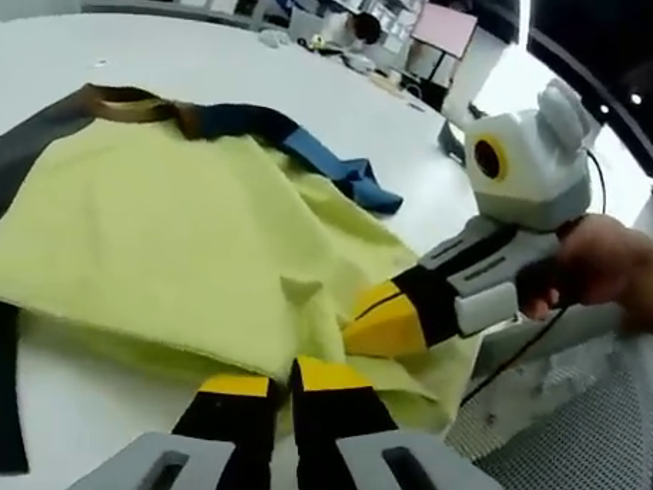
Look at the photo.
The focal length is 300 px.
Of the plain pale-yellow cloth garment at column 161, row 248 and the spot at pixel column 220, row 43, which has the smaller depth? -> The plain pale-yellow cloth garment at column 161, row 248
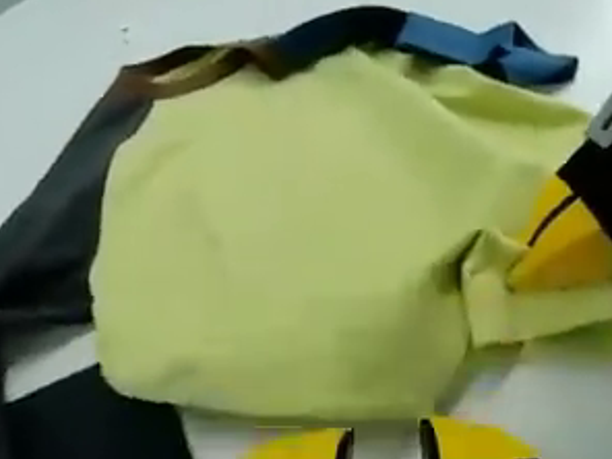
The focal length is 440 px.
Of the white table at column 17, row 106 and the spot at pixel column 133, row 447, which has the smaller depth? -> The spot at pixel column 133, row 447
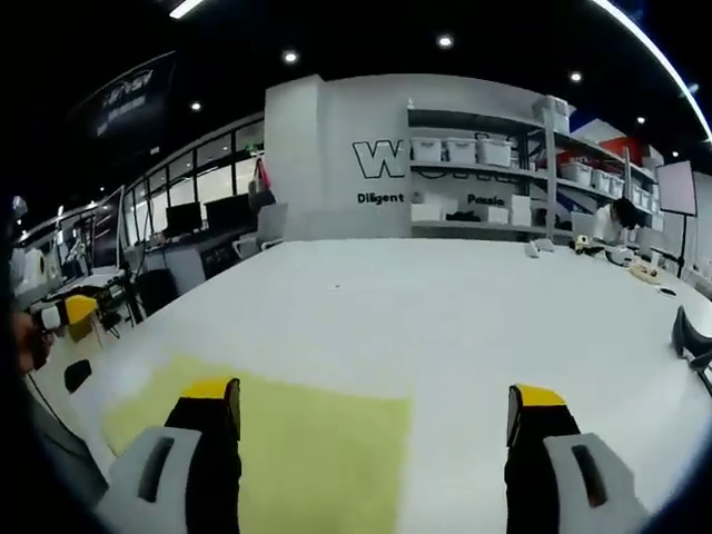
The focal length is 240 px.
Of the garment at column 323, row 445 and the spot at pixel column 285, row 184, which has the smaller depth? -> The garment at column 323, row 445
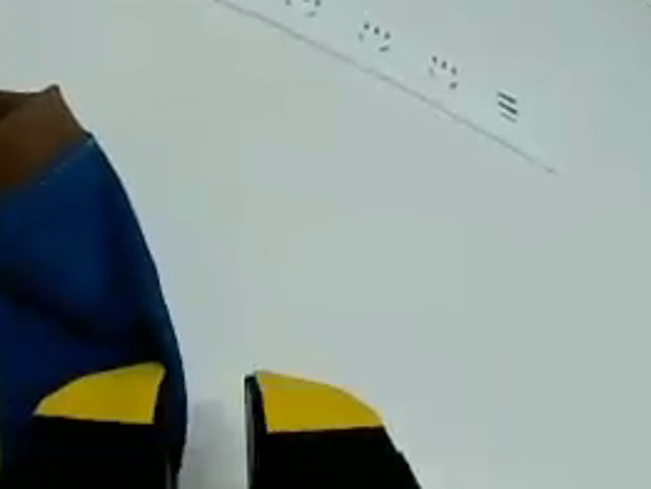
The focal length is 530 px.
Of the spot at pixel column 352, row 417 and the blue sleeve at column 58, row 255, which has the smaller depth? -> The spot at pixel column 352, row 417
